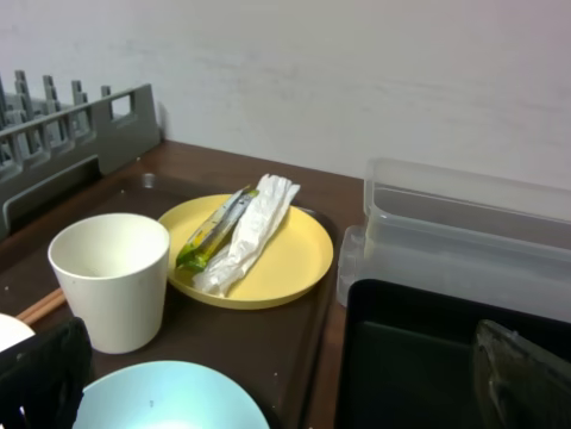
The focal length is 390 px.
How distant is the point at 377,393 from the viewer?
0.283 m

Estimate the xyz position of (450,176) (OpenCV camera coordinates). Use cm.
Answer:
(18.0, -4.1, 42.7)

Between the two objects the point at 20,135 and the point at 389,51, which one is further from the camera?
the point at 389,51

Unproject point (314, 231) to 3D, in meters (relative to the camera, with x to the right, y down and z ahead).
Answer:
(0.032, 0.019, 0.431)

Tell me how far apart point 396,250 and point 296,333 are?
0.359 feet

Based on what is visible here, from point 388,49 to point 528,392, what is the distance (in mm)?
519

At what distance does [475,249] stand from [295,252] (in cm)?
17.1

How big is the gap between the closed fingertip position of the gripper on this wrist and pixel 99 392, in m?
0.164

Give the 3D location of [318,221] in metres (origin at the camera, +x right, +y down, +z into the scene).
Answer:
(0.040, 0.008, 0.476)

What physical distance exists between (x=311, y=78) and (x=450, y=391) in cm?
43.1

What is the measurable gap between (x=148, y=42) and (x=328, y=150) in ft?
1.073

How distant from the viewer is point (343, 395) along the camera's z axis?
0.908 ft

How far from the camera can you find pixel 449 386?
296mm

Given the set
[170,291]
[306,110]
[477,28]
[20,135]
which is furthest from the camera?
[306,110]

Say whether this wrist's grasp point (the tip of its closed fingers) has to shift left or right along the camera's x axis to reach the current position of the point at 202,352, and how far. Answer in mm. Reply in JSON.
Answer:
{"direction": "left", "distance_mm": 61}

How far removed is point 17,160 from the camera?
38.6 cm

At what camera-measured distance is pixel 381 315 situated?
34.0cm

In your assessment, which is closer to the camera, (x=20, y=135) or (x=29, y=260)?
(x=29, y=260)

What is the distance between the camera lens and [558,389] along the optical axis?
0.222ft

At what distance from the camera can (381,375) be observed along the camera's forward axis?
29.7cm

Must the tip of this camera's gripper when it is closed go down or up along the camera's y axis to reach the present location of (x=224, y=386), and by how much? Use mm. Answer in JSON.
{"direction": "down", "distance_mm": 68}

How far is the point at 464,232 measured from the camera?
314mm

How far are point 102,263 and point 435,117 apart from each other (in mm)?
465

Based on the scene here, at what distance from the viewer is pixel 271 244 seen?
41.6cm

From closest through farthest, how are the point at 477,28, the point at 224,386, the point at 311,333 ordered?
the point at 224,386, the point at 311,333, the point at 477,28

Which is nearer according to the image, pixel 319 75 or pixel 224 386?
pixel 224 386

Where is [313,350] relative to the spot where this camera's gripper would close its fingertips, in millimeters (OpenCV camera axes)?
(25, 74, 213)
